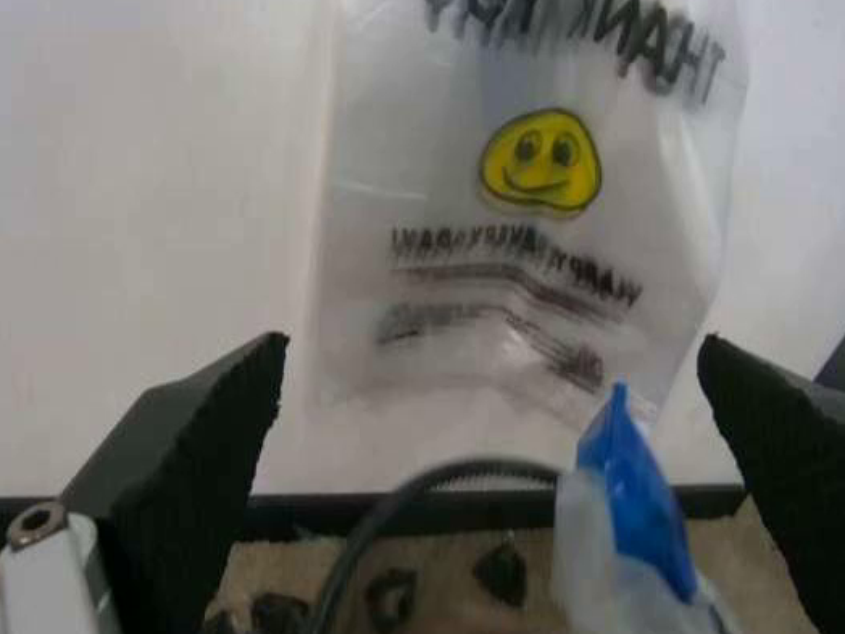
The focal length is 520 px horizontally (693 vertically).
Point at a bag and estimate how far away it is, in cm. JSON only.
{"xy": [534, 128], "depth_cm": 37.7}
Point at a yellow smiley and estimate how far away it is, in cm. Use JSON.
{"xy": [541, 162], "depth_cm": 39.9}
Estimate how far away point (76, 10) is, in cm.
29.1
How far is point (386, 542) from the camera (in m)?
0.581
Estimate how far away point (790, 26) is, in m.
0.414
